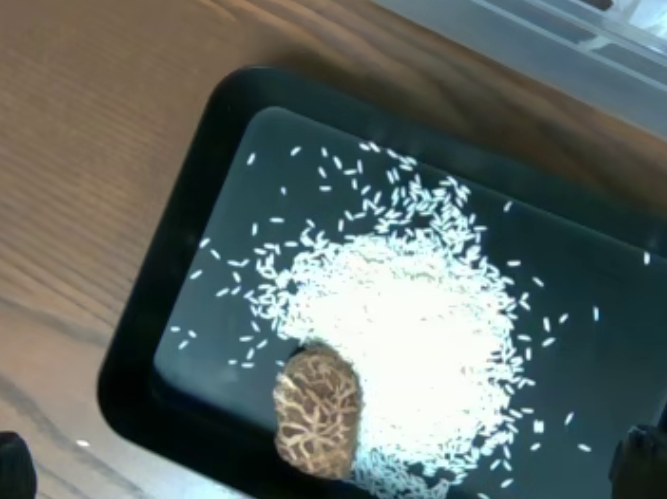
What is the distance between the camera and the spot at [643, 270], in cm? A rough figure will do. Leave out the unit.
31
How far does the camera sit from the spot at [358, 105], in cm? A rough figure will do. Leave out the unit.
30
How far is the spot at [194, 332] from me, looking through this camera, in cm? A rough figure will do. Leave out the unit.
32
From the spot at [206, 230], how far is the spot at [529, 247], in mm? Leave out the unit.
165
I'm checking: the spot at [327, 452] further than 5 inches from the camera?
yes
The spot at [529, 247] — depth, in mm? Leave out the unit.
310
